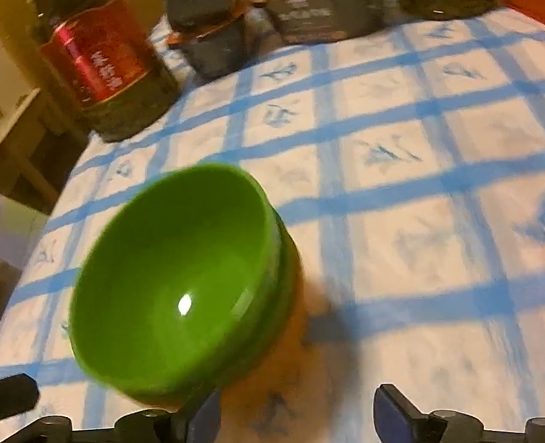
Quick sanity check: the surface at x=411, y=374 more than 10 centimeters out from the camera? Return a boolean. True
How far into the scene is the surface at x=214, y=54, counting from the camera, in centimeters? ~65.1 centimeters
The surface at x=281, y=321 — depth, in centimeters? ~24.2 centimeters
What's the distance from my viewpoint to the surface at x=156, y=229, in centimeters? ~32.2 centimeters
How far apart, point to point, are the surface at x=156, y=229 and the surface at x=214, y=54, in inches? ~16.5 inches
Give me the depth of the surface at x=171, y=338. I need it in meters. ~0.311 meters
